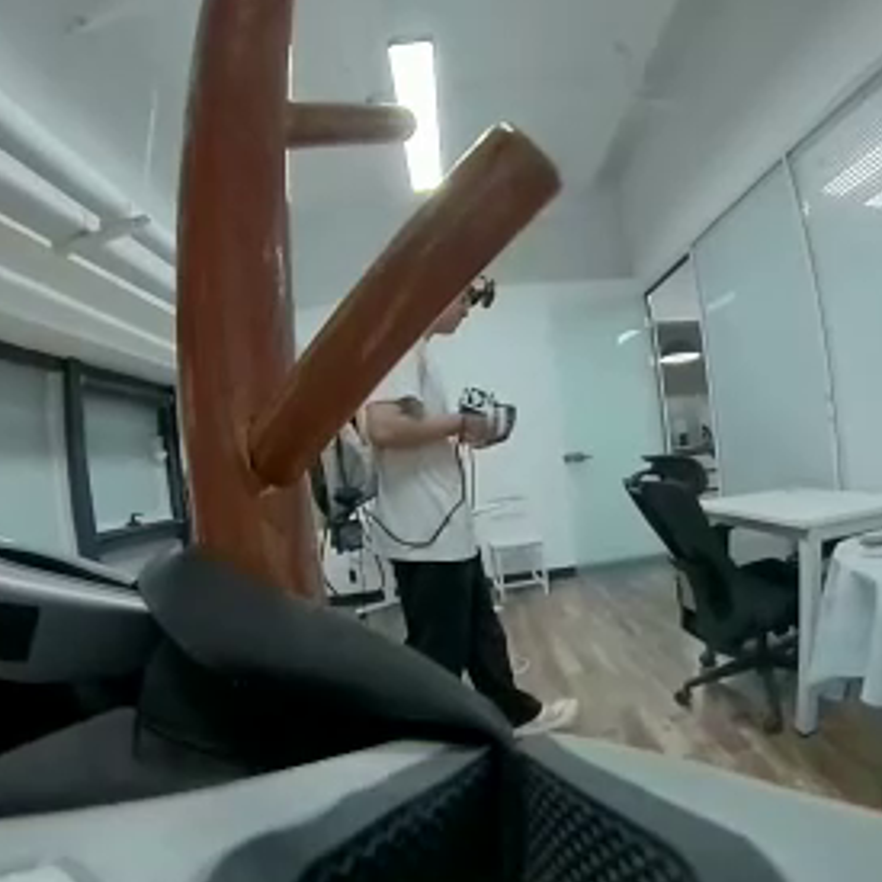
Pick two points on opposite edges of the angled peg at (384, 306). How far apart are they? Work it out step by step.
Physical size ≈ 1.6 cm
Endpoints: (359, 283), (418, 338)
Size in pixels = √((418 - 359)² + (338 - 283)²) = 81 px
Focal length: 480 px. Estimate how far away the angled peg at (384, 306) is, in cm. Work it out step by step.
Depth = focal length · physical size / size in pixels = 480 · 1.6 / 81 = 9.5 cm
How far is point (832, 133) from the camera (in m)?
1.576
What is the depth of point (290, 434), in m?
0.108
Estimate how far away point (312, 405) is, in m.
0.104
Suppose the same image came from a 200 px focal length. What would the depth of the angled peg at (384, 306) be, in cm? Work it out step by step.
Depth = focal length · physical size / size in pixels = 200 · 1.6 / 81 = 4.0 cm
